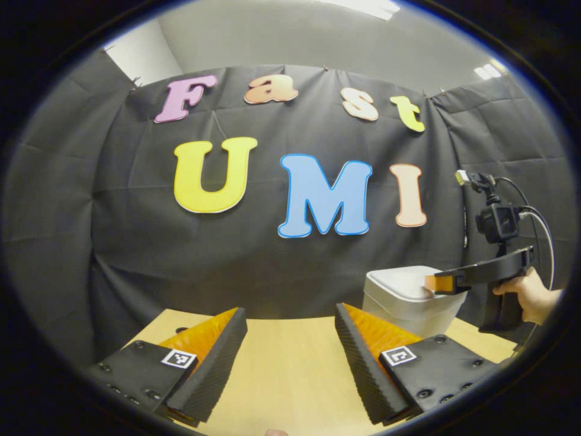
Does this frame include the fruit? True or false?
False.
Depth estimate for the bin, please. A rough figure will do. Don't use digits. Answer None if you can't see it.
Twenty-eight centimetres.
